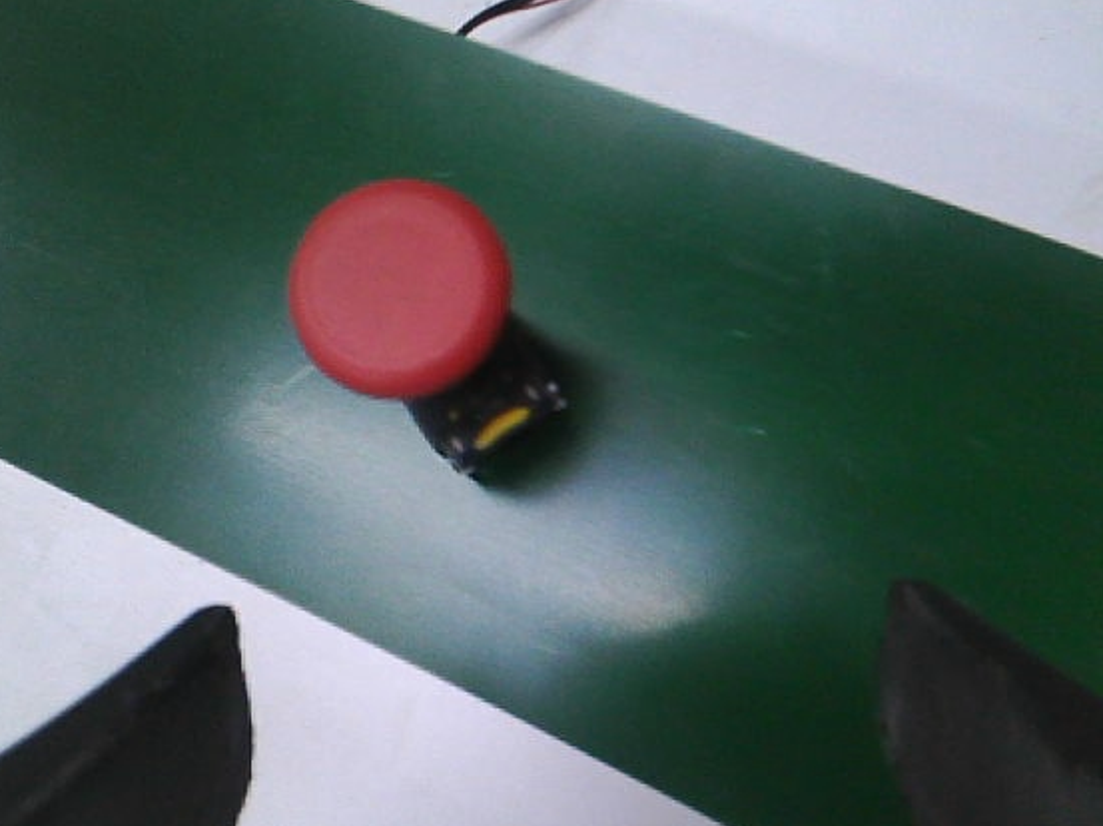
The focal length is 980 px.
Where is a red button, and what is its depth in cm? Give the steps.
Position in the image: (403, 270)
Opposite edges: (290, 289), (509, 289)
Size in pixels = 509 − 290 = 219 px
Real size ≈ 3.6 cm
Depth = focal length × real size / size in pixels = 980 × 3.6 / 219 = 16.1 cm
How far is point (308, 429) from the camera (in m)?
0.23
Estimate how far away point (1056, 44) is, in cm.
31.4
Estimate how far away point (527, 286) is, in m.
0.24
